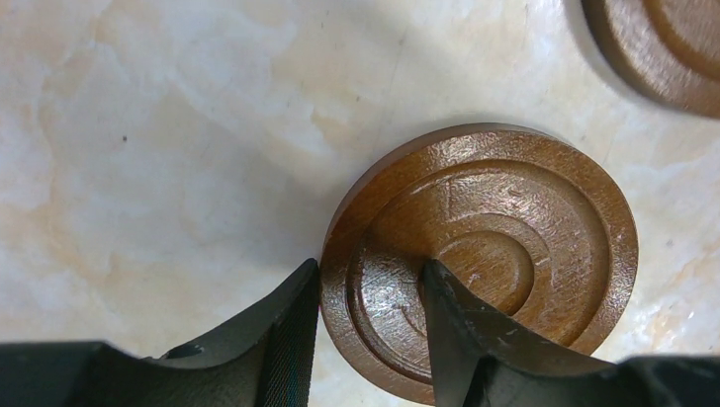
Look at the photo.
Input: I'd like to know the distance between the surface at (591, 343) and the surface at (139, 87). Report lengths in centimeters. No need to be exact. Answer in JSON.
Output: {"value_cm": 18}
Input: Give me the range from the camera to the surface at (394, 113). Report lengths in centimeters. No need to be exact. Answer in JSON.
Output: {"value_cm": 13}
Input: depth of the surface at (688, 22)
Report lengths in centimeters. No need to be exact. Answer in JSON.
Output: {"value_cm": 12}
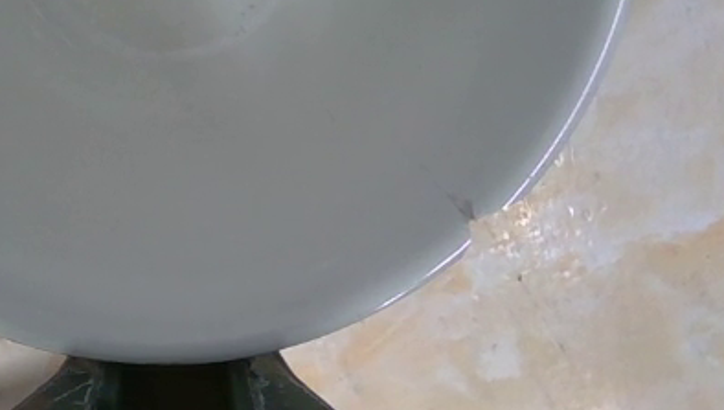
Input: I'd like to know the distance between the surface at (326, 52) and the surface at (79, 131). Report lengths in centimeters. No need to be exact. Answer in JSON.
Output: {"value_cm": 5}
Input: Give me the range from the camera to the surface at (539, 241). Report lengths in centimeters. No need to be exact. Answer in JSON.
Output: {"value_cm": 21}
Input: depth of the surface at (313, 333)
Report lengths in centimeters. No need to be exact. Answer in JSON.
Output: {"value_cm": 11}
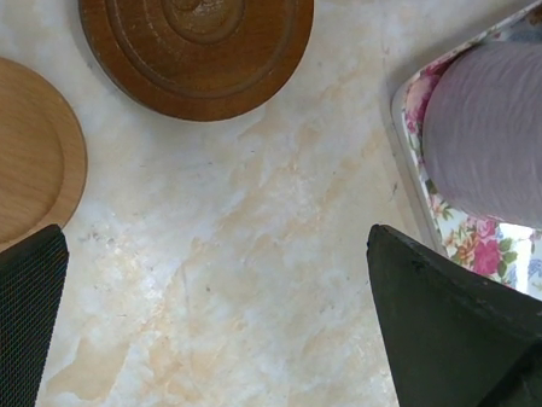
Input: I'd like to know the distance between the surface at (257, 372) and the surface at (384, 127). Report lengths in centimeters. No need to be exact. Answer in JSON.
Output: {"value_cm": 15}
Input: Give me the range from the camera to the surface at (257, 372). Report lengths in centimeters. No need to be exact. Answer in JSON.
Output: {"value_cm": 29}
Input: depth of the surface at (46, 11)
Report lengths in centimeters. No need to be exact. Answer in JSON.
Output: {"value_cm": 21}
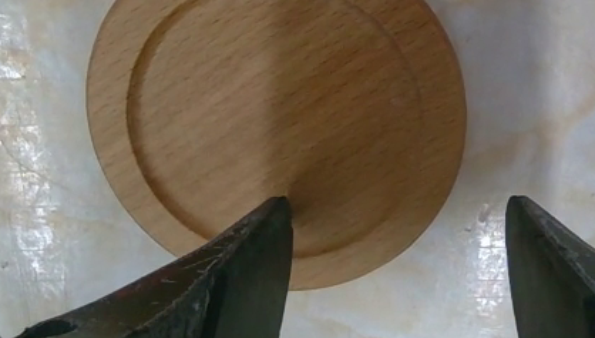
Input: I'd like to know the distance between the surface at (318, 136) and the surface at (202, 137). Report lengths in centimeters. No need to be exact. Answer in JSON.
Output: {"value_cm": 3}
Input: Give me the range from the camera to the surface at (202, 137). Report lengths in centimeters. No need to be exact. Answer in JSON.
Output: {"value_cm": 15}
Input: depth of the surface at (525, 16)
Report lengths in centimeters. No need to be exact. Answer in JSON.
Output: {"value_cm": 14}
